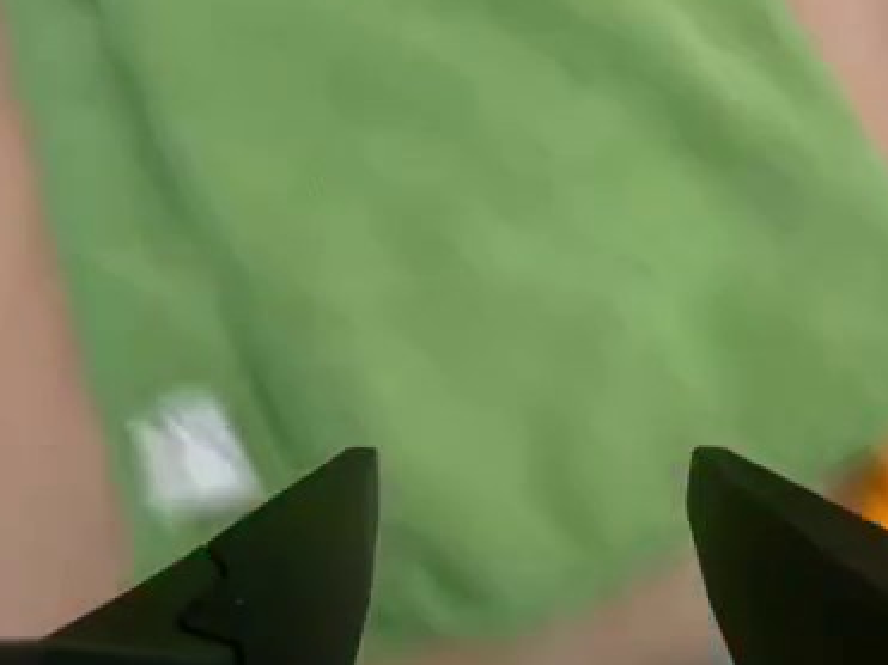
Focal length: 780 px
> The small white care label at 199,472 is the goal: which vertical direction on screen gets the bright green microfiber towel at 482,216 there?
down
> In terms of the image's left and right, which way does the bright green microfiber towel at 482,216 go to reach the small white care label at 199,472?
left
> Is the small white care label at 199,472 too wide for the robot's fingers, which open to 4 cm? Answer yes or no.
No.
